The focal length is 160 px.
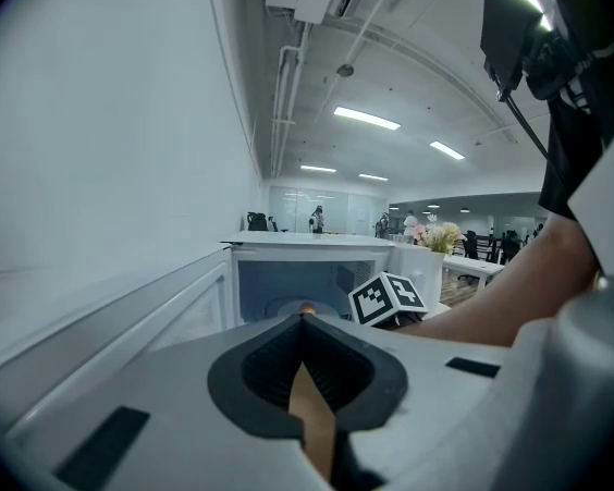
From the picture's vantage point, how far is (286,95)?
65.83 inches

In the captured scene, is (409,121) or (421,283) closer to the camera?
(421,283)

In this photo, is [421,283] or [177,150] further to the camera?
[177,150]

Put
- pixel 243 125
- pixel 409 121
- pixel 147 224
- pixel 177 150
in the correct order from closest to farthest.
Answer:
1. pixel 147 224
2. pixel 177 150
3. pixel 243 125
4. pixel 409 121

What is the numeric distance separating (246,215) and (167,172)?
211.8 centimetres

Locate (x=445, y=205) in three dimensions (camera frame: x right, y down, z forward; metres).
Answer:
(4.811, -1.327, 4.676)

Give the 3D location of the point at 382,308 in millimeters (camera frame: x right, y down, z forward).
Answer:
(95, 79, 191)

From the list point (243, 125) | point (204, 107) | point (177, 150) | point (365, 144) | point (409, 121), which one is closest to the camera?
point (177, 150)

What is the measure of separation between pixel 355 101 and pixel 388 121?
1065 mm

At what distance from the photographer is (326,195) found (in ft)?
17.67

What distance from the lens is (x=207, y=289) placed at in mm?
181

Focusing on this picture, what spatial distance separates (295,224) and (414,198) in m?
4.28

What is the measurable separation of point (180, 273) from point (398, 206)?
630.9 centimetres

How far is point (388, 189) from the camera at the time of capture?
5.44 meters

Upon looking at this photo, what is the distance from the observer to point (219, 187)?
43.46 inches

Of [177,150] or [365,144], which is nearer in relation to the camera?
[177,150]

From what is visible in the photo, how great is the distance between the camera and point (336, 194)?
5.41 m

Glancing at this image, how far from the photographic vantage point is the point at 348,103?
2.69m

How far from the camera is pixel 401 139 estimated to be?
3.70 metres

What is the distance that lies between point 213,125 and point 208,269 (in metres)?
1.12

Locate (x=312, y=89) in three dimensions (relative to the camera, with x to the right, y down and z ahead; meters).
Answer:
(0.155, -2.916, 2.352)

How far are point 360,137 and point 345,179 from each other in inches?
62.95

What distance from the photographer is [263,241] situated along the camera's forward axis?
0.993ft
